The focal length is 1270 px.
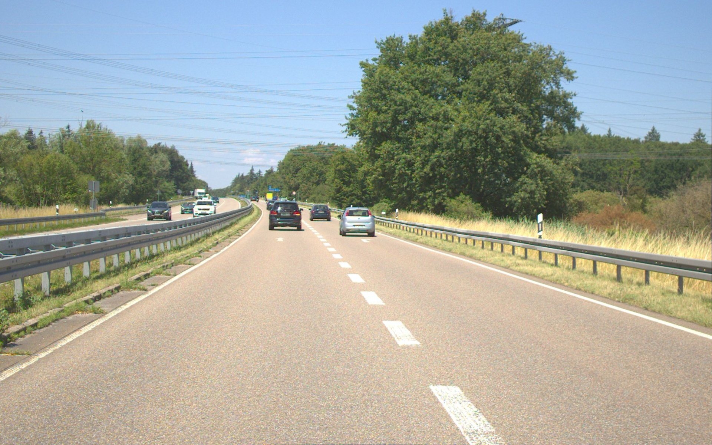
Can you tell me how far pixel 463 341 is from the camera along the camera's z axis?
47.4 feet

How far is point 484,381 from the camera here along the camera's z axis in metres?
11.2

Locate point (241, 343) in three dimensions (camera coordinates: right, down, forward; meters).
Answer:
(-1.22, 1.37, 13.91)

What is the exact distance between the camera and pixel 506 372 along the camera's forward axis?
1171 centimetres

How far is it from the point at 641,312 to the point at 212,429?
37.1 feet

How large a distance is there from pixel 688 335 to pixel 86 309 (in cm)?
808

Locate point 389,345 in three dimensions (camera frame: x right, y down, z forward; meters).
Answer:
(0.39, 1.39, 13.96)

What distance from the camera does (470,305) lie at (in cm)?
1966

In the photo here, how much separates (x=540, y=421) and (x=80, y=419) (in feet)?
10.8

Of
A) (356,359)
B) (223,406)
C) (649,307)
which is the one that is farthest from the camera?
(649,307)

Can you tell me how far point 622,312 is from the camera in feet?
61.9

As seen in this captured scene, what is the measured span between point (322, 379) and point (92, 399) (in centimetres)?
217

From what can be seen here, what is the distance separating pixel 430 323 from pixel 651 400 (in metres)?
6.58

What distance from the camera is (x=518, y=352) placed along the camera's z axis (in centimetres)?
1338

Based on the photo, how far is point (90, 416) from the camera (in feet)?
29.9

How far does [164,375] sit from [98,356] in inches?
62.2

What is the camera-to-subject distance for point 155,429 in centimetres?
866

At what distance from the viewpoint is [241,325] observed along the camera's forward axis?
52.6 ft

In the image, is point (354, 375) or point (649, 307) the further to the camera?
point (649, 307)

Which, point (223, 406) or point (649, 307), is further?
point (649, 307)

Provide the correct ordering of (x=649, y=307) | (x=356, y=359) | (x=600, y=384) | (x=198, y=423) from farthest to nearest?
(x=649, y=307) → (x=356, y=359) → (x=600, y=384) → (x=198, y=423)

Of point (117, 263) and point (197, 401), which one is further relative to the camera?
point (117, 263)

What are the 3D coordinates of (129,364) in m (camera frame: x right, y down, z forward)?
(-2.14, 1.39, 12.15)
